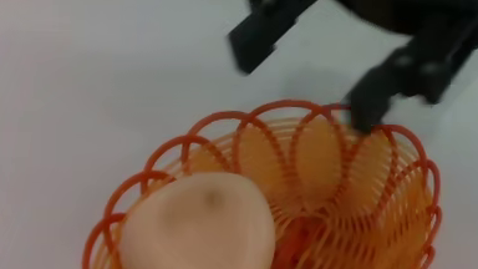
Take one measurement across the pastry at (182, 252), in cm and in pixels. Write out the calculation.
Actual size ≈ 6.3 cm
Edges: (124, 268), (274, 227)
Apparent size = √((274 - 124)² + (268 - 227)²) = 156 px
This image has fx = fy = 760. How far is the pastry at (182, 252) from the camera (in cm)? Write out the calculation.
Depth = focal length · actual size / apparent size = 760 · 6.3 / 156 = 30.7 cm
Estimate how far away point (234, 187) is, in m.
0.33
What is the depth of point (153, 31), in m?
0.54
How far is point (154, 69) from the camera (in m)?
0.50
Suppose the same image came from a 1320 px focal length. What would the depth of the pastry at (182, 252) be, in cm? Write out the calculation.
Depth = focal length · actual size / apparent size = 1320 · 6.3 / 156 = 53.3 cm
